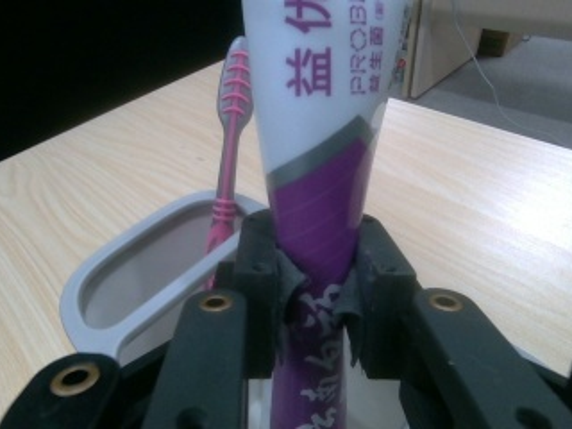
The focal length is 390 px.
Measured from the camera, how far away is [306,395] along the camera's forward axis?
0.270ft

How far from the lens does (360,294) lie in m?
0.081

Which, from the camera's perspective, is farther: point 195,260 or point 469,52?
point 469,52

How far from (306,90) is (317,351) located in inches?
2.08

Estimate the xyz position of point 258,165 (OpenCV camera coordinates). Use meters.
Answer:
(-0.026, -0.046, 0.362)

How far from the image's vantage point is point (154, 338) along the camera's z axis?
121 millimetres

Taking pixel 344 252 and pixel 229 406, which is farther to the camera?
pixel 344 252

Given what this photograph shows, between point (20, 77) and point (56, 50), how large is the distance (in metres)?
0.056

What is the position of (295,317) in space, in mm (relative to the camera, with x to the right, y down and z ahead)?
(2, 22, 82)

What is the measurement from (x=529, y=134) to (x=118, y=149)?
152.8 centimetres

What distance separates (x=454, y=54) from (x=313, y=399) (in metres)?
2.055

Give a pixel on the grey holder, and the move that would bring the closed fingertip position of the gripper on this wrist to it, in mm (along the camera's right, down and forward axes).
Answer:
(120,269), offset (-66, 14, 29)

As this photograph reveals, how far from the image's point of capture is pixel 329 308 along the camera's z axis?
0.271ft

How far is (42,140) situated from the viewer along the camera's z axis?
506 mm

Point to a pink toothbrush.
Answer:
(227, 152)

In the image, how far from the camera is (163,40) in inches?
22.53

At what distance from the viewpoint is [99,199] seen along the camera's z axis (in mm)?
345

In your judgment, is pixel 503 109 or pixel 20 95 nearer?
pixel 20 95

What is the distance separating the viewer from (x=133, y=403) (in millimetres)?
61
